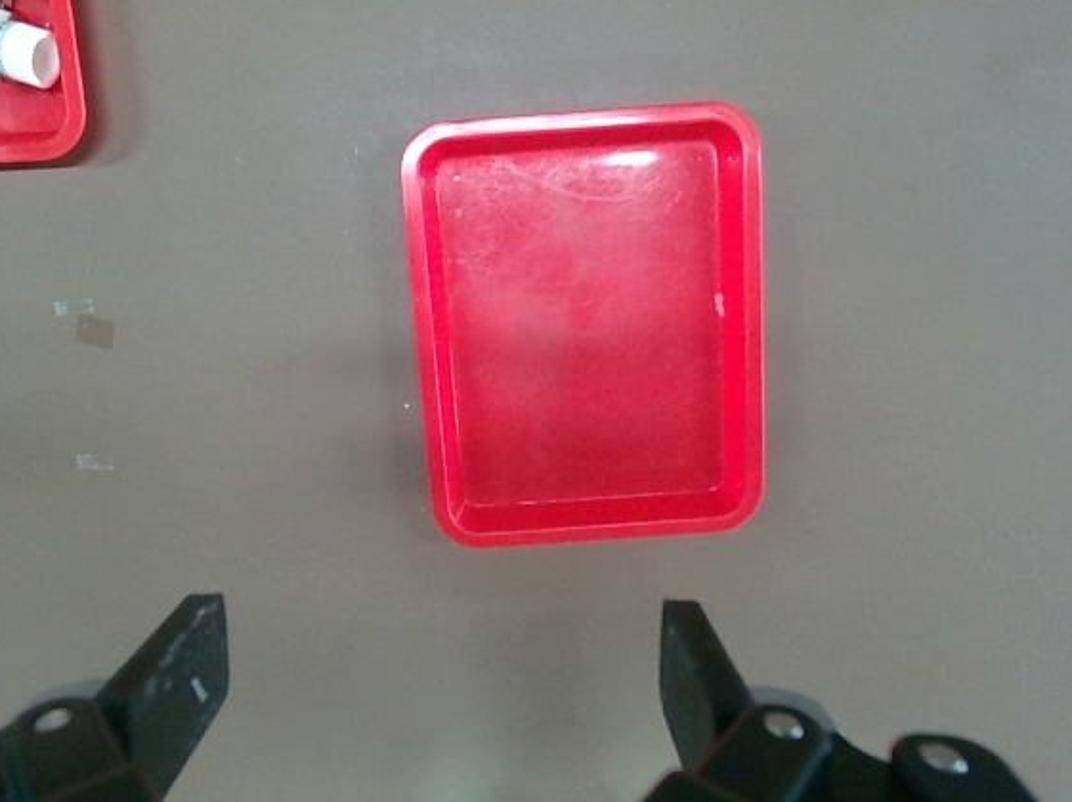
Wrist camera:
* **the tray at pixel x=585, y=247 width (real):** 26.6 centimetres
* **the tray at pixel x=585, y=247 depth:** 58.0 centimetres
